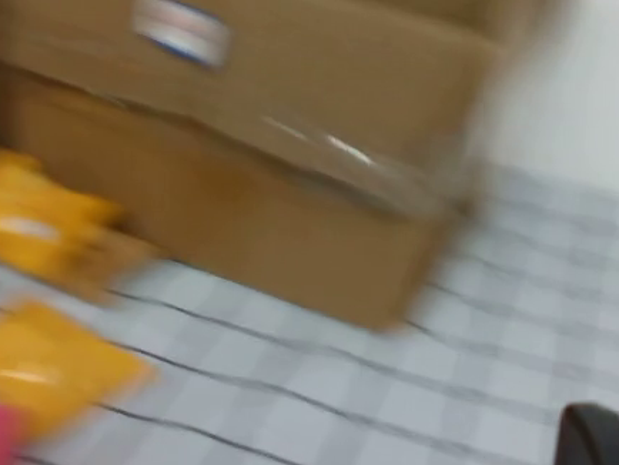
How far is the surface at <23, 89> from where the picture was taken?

~48.4cm

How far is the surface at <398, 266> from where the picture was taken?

~44.4cm

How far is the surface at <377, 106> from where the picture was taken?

~38.7cm

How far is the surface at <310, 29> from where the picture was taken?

~38.5cm

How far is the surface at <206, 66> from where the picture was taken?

~41.9cm

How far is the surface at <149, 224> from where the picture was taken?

~50.0cm

